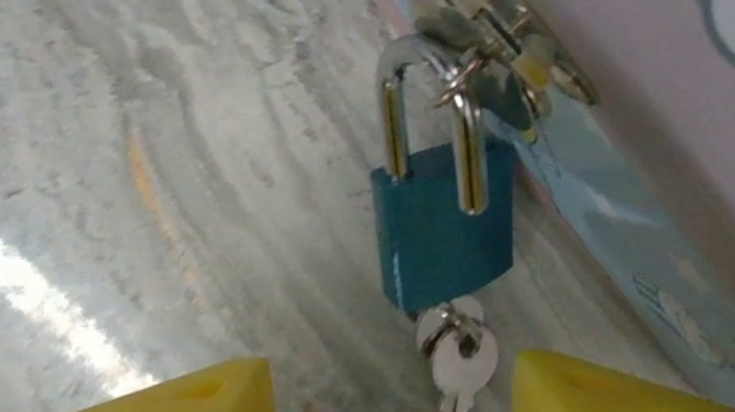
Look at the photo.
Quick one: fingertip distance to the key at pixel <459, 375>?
~2.9 cm
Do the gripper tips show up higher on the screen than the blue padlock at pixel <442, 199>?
no
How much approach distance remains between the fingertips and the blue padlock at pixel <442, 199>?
~2.0 cm
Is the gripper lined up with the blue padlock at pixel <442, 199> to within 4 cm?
yes
